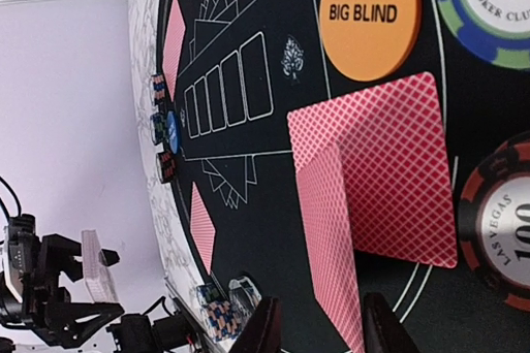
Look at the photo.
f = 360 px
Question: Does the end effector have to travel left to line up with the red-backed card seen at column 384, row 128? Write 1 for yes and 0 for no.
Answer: 0

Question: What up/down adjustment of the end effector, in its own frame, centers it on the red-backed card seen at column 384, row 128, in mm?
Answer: up: 35 mm

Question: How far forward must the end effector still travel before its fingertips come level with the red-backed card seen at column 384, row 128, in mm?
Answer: about 49 mm

